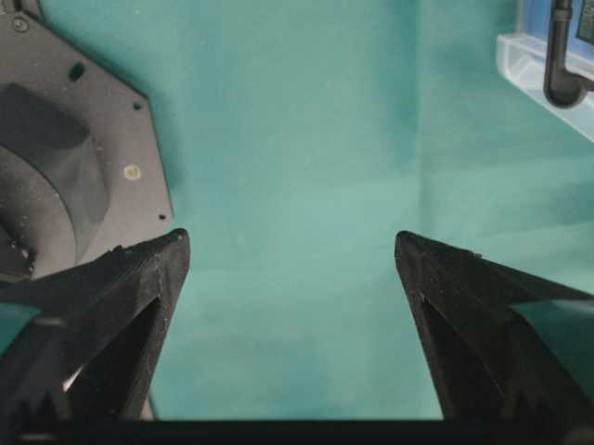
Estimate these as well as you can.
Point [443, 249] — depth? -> I'd say 139 mm.
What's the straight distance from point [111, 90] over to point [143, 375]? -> Around 270 mm, point to point.
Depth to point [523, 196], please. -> Maybe 447 mm.
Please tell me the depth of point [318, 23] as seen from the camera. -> 372 mm or so.
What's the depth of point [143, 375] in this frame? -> 133 mm from the camera.
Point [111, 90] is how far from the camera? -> 366 mm from the camera.
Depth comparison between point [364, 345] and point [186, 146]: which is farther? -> It would be point [364, 345].
